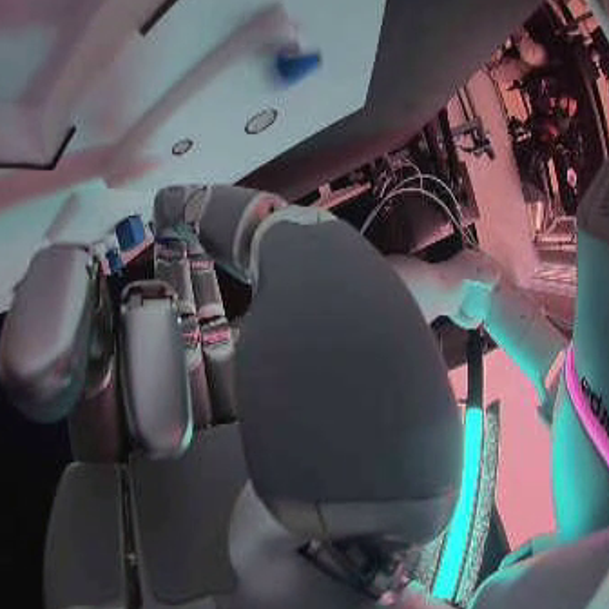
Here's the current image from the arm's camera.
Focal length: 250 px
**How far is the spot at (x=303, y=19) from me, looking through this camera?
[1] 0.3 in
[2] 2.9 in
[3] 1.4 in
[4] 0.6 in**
[2]

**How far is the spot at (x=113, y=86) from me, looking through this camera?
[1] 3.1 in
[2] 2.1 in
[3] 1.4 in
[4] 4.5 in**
[2]

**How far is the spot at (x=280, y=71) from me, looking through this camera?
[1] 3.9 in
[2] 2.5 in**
[1]

